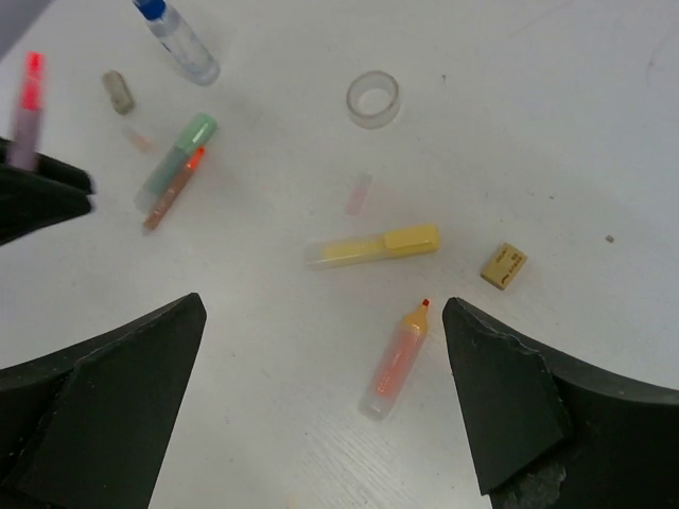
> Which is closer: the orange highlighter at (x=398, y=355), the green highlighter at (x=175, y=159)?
The orange highlighter.
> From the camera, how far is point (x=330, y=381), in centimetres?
35.7 cm.
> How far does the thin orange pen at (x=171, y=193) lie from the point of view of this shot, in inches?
16.8 in.
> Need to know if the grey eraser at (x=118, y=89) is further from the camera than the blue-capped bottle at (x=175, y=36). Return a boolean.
True
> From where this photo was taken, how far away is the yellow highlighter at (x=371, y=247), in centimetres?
36.0 cm.
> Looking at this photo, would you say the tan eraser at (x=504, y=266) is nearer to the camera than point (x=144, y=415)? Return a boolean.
False
